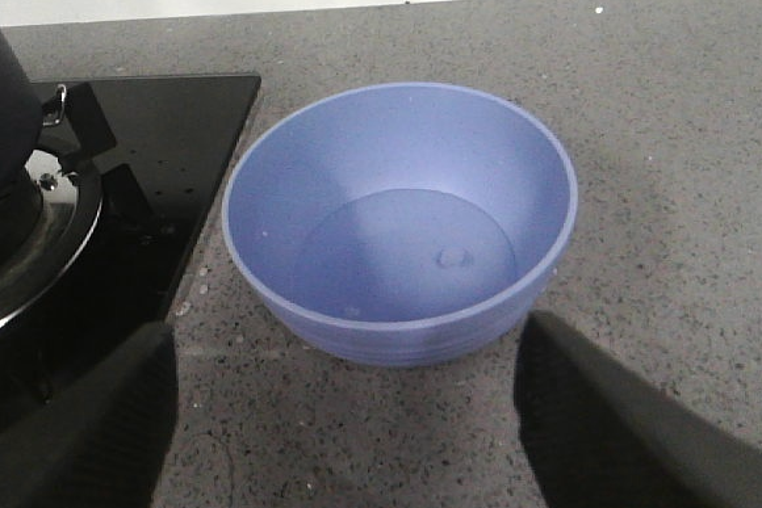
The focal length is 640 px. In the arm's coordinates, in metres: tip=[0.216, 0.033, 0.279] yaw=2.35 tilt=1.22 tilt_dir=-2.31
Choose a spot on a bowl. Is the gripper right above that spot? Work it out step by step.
Bowl: pixel (401, 221)
Going straight down, the gripper lands: below the image
Offset right in the image: about 0.007 m
Offset up in the image: about 0.177 m
Image right, in the arm's axes = (cos(yaw), sin(yaw)) = (cos(2.35), sin(2.35)) = (-0.703, 0.711)
Image up, in the arm's axes = (-sin(yaw), cos(yaw)) = (-0.711, -0.703)
Move = offset right * image right + offset up * image up = 0.007 * (-0.703, 0.711) + 0.177 * (-0.711, -0.703) = (-0.131, -0.119) m
New position = tip + move = (0.216, 0.033) + (-0.131, -0.119) = (0.085, -0.086) m
Length of the move = sqrt((-0.131)^2 + (-0.119)^2) = 0.177 m
Lined up (within 0.02 m)? 0.177 >= 0.02, so no
